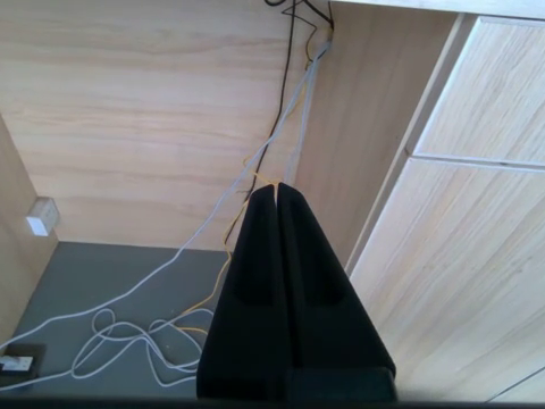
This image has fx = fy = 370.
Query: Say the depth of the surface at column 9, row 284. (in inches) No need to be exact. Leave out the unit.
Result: 39
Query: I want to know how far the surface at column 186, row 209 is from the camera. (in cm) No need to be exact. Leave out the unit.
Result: 112
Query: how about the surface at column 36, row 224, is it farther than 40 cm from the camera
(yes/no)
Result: Yes.
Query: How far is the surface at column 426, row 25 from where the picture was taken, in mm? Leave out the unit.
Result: 352
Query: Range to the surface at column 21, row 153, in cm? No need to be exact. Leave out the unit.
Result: 98
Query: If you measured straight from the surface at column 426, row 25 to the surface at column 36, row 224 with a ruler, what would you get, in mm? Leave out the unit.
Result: 1075
